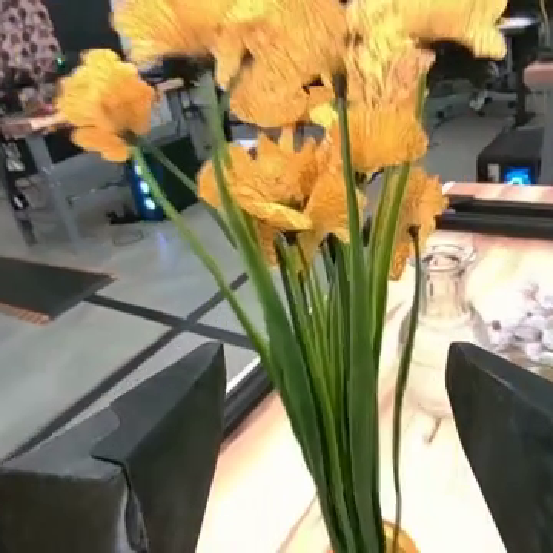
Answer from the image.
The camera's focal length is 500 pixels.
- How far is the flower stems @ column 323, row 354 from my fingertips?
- 1.2 inches
